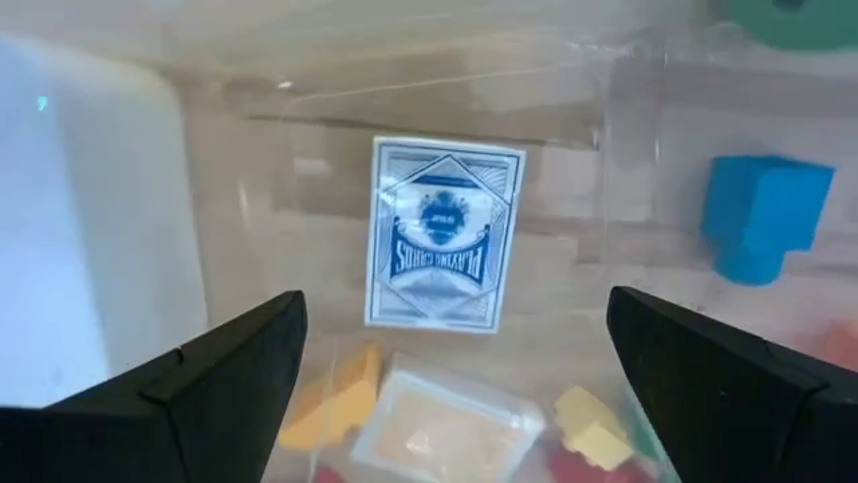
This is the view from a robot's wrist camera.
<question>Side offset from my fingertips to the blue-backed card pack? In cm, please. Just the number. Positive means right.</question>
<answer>-0.2</answer>
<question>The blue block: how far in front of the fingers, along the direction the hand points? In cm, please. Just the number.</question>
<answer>8.4</answer>
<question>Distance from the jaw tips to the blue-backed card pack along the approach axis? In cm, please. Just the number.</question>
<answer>9.3</answer>
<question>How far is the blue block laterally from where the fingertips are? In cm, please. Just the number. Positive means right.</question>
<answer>13.3</answer>
